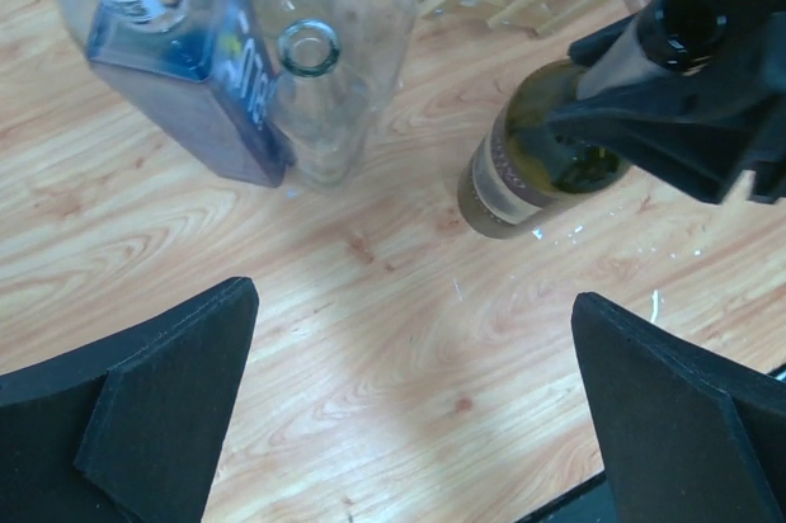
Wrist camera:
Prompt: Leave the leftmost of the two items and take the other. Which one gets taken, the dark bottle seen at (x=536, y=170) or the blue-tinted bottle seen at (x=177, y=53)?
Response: the dark bottle

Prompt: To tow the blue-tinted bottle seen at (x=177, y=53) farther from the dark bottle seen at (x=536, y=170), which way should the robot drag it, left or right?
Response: left

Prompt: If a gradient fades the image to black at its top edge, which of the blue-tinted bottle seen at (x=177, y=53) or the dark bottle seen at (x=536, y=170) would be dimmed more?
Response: the blue-tinted bottle

